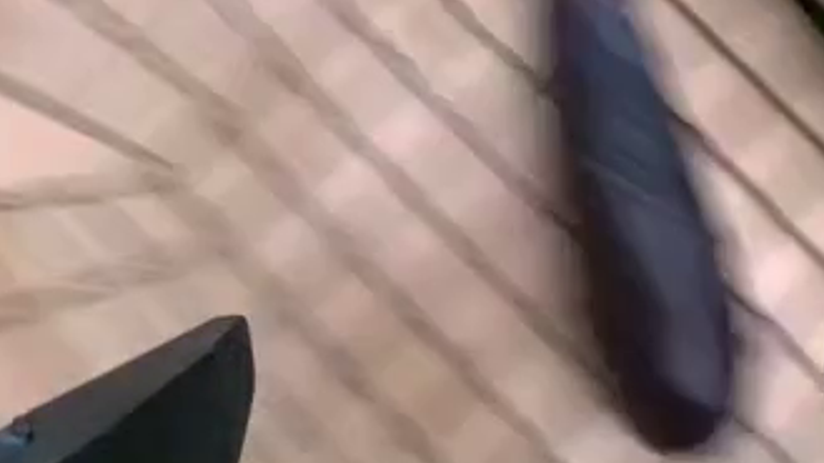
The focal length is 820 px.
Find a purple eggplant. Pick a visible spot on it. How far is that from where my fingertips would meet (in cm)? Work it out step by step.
Where the fingertips would meet: at (526, 363), depth: about 10.9 cm
Purple eggplant: at (649, 264), depth: about 21.3 cm
Ahead = object depth - fingertip depth = 21.3 - 10.9 = 10.4 cm
Right of the fingertips: about 4.2 cm
Down from the fingertips: about -0.8 cm
Straight-line distance = sqrt(ahead^2 + right^2 + down^2) = sqrt(10.4^2 + 4.2^2 + (-0.8)^2) = 11.2 cm
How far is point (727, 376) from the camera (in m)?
0.211
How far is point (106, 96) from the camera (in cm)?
25.3
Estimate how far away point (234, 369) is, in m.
0.103
